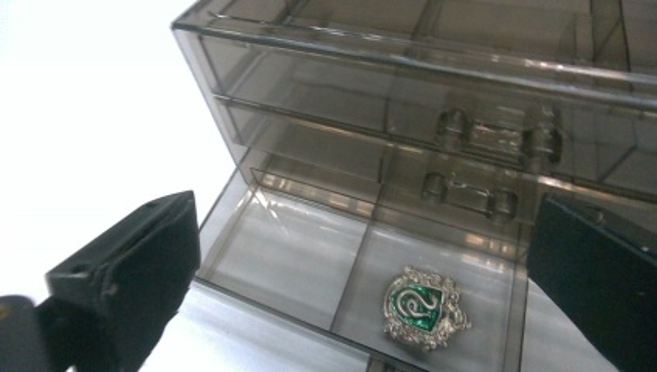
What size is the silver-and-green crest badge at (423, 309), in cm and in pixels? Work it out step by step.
True size ≈ 4.0 cm
Opposite edges: (384, 297), (470, 325)
Size in pixels = √((470 − 384)² + (325 − 297)²) = 90 px
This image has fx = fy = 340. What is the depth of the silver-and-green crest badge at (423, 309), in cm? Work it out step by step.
Distance = focal length × true size / size in pixels = 340 × 4.0 / 90 = 15.1 cm
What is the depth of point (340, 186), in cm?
17.8
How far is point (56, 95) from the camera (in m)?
0.275
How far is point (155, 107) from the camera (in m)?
0.257
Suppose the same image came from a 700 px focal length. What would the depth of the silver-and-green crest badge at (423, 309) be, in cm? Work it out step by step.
Distance = focal length × true size / size in pixels = 700 × 4.0 / 90 = 31.1 cm
